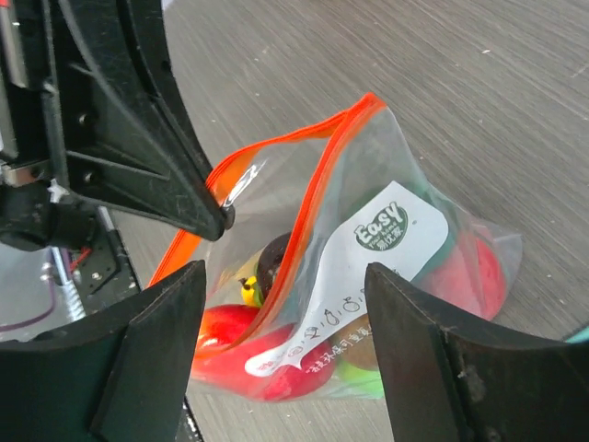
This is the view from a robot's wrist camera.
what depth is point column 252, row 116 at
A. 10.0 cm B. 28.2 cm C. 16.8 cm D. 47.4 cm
D.
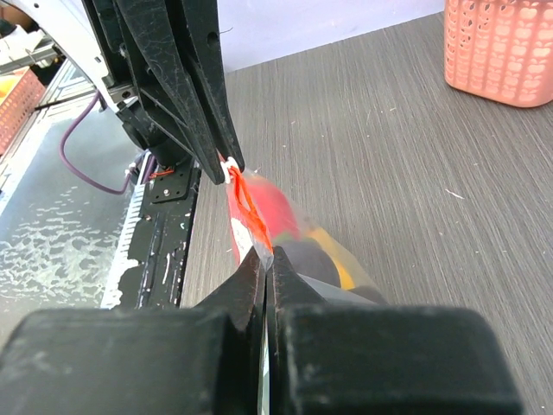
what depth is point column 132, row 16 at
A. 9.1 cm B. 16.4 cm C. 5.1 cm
B.
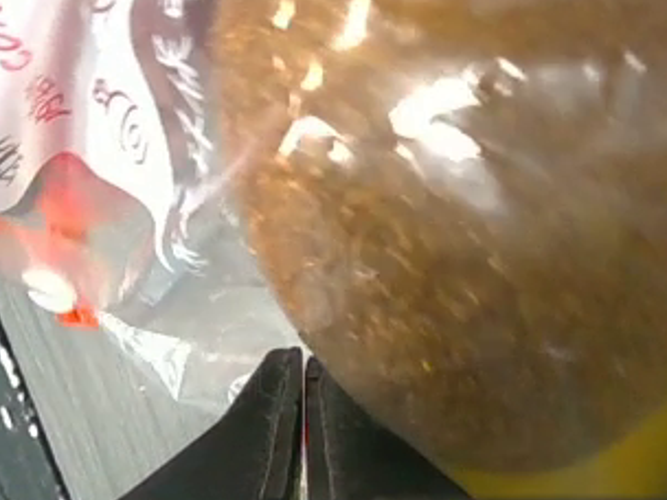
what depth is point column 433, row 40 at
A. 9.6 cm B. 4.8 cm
A.
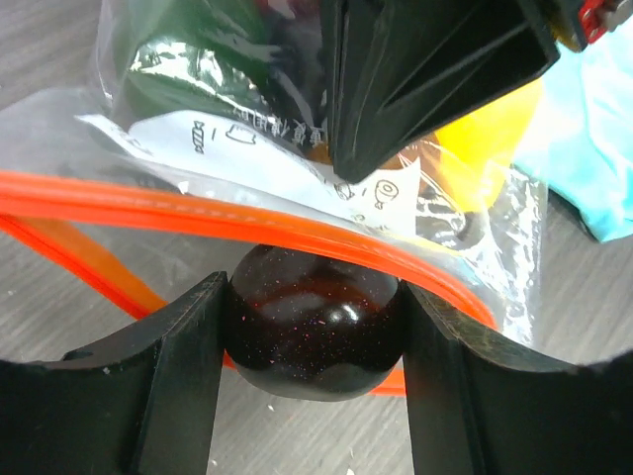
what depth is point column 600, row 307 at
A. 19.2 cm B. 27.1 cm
B.
